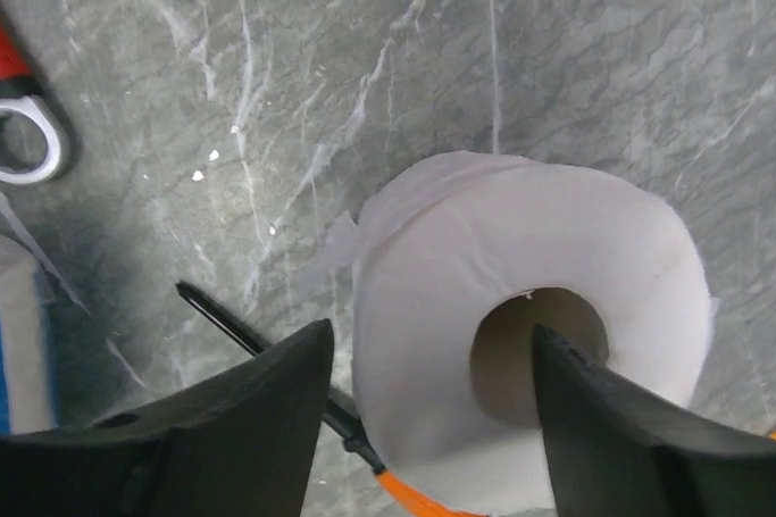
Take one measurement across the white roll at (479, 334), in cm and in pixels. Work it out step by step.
Actual size ~ 9.9 cm
Edge pixels: (354, 366), (704, 278)
Size in the image = sqrt((704 - 354)**2 + (366 - 278)**2) = 361 px
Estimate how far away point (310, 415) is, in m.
0.124
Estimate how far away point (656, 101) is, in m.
0.226
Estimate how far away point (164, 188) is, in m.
0.197
